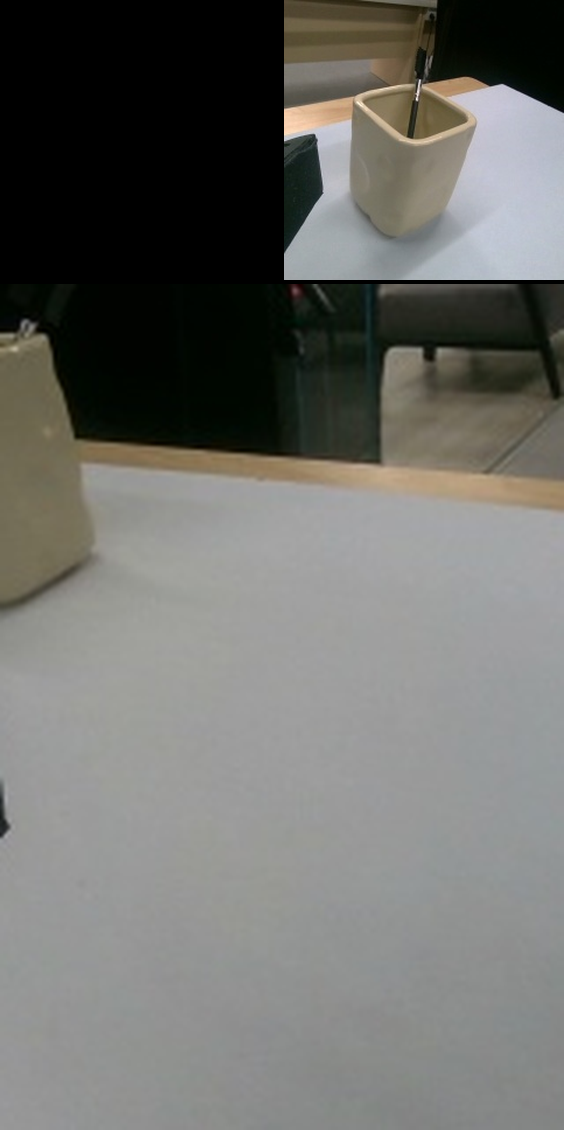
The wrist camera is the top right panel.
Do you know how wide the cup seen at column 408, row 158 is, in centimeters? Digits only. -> 9.6
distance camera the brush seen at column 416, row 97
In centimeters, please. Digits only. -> 22.9
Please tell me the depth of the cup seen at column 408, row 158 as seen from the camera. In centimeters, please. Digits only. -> 16.9
